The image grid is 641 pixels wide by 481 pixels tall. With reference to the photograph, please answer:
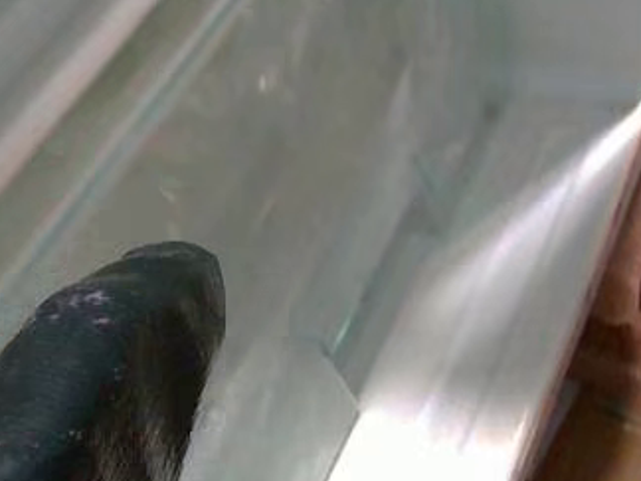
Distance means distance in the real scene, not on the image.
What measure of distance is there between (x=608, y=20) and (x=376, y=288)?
0.653 feet

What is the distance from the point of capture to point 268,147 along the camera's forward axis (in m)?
0.305

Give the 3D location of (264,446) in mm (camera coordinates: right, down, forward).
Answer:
(-24, 89, 352)

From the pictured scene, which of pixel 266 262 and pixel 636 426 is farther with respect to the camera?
pixel 636 426

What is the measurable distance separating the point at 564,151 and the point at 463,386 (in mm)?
158

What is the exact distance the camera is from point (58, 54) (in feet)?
0.715

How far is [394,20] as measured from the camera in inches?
13.97

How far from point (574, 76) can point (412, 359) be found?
20.3cm

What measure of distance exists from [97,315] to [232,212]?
225 millimetres

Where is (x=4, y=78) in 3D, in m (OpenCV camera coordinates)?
(-0.081, -0.042, 0.219)

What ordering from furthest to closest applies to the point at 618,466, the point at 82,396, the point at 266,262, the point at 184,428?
the point at 618,466 → the point at 266,262 → the point at 184,428 → the point at 82,396

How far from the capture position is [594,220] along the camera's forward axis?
430 mm

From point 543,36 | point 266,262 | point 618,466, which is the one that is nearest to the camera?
point 266,262

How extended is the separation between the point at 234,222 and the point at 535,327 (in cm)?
18.1

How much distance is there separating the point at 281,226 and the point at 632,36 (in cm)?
24.5

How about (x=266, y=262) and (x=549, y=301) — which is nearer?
(x=266, y=262)

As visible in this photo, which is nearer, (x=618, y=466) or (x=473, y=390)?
(x=473, y=390)

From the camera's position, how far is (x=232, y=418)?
0.332 m

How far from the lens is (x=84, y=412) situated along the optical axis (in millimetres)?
66

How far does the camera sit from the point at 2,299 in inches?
8.44

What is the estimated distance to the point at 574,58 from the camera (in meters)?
0.463

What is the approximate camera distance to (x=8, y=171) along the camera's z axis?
0.207 metres

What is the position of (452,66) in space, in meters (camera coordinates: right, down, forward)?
(0.069, -0.091, 0.419)
